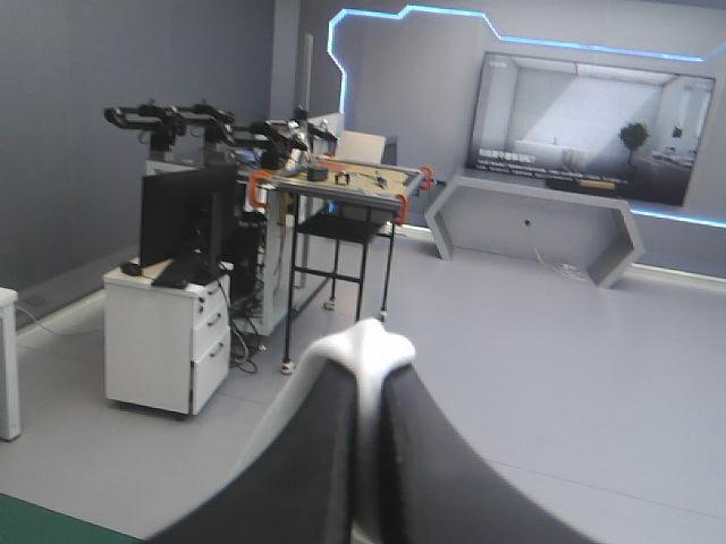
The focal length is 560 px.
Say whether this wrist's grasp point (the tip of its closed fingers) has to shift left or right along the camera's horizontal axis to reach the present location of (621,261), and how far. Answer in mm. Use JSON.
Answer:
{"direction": "right", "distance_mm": 1739}

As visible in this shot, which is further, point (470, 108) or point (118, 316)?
point (470, 108)

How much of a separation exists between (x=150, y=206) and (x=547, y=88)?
9.605 ft

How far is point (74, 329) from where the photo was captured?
2.75 metres

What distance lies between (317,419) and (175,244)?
6.887 feet

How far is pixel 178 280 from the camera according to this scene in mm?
2037

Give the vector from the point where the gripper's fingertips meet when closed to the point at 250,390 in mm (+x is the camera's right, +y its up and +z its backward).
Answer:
(-485, -595, -2307)

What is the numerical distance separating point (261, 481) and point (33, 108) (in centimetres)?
282.7

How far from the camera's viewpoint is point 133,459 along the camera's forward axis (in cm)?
195.7

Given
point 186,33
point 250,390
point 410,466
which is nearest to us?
point 410,466

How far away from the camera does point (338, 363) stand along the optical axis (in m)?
0.11

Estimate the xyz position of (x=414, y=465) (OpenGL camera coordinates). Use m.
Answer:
(0.007, -0.030, -0.077)

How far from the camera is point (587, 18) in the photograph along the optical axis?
370.0 centimetres

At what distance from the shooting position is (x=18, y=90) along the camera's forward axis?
2345 millimetres

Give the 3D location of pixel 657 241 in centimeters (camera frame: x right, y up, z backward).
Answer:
(211.2, 2.7, -404.4)

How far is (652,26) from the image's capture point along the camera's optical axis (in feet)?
11.88

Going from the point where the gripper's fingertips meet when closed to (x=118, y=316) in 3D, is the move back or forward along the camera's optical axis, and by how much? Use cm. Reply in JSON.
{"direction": "forward", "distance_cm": 198.3}

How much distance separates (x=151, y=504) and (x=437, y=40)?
11.163ft

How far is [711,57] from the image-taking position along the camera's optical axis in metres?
3.59

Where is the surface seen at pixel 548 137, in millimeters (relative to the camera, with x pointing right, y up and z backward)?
(1304, 756, -3937)

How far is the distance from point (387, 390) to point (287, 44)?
469.1cm

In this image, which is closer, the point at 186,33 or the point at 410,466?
the point at 410,466

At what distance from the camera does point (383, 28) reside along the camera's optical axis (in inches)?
161.16

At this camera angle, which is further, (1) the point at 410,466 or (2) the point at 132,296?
(2) the point at 132,296

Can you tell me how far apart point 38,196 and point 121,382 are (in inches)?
39.83

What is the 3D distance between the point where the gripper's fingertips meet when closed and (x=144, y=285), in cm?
207.2

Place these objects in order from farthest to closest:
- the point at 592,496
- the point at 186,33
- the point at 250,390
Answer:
the point at 186,33, the point at 250,390, the point at 592,496
